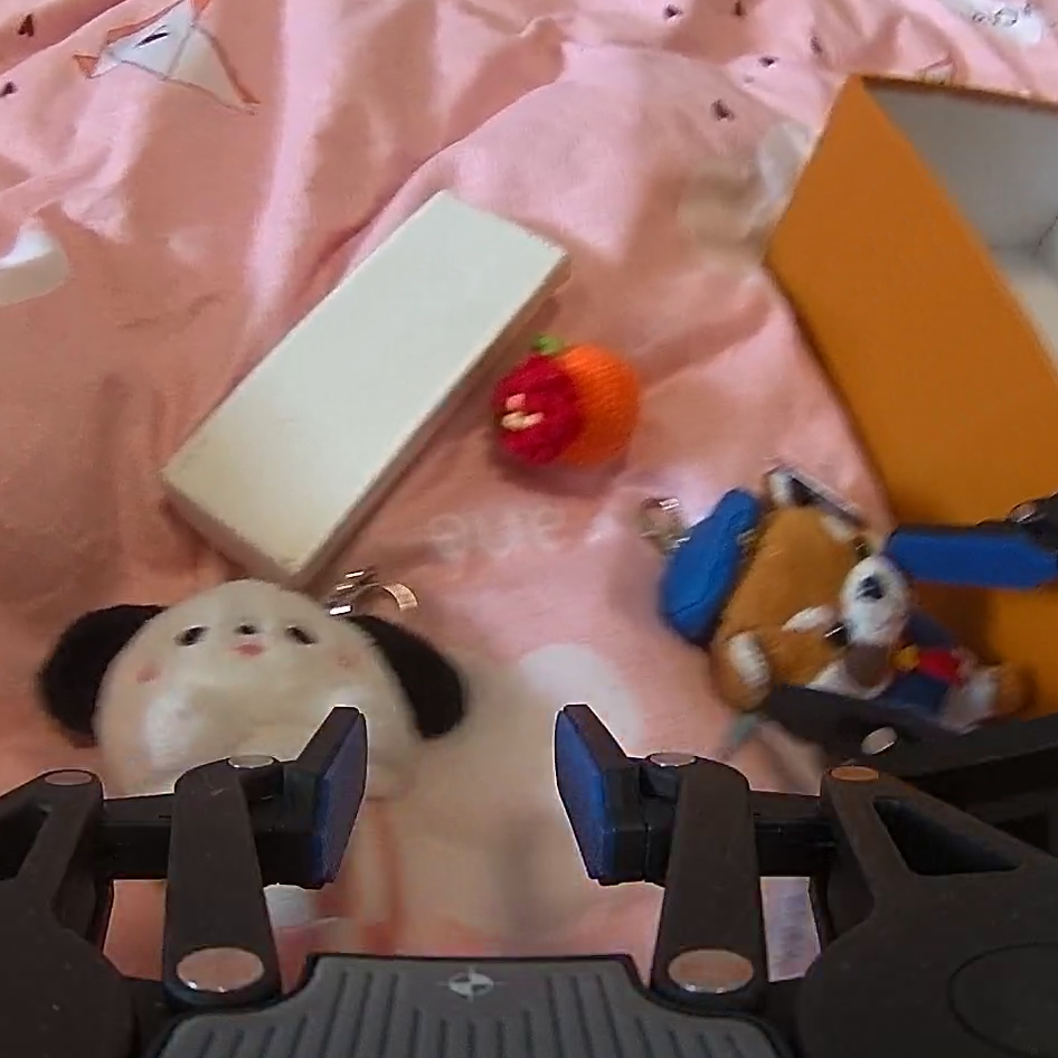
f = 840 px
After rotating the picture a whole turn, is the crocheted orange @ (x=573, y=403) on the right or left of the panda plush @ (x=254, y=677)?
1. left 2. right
2. right
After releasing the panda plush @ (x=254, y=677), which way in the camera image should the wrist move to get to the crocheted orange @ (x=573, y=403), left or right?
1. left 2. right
2. right
